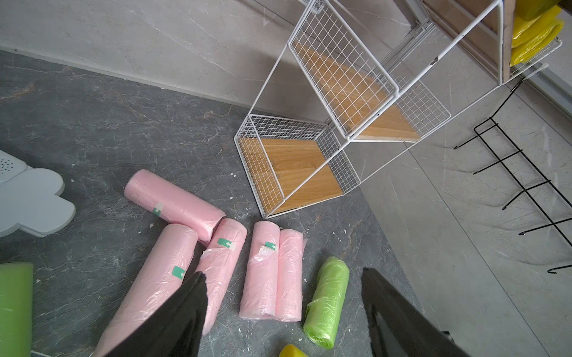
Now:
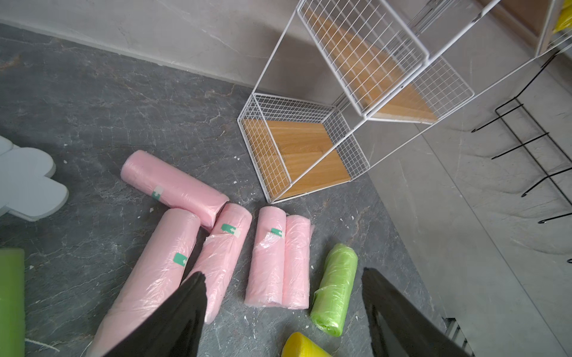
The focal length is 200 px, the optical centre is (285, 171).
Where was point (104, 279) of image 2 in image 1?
[105, 292]
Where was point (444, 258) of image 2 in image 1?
[435, 271]
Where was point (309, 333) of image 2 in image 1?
[302, 346]
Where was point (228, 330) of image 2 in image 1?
[222, 342]
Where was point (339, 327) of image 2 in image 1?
[331, 339]
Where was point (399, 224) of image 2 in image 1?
[391, 237]
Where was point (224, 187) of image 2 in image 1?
[221, 203]
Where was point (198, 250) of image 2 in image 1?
[196, 263]
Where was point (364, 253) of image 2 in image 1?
[357, 267]
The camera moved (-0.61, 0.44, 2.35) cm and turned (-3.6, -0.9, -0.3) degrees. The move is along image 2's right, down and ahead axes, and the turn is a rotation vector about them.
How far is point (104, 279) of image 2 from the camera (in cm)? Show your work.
Same point in image 1: (105, 292)
Lens distortion: small, but non-square pixels can throw off triangulation
Depth by eye: about 22.3 cm
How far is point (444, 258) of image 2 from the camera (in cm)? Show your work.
Same point in image 1: (435, 271)
Lens distortion: small, but non-square pixels can throw off triangulation
Depth by eye: about 57.1 cm
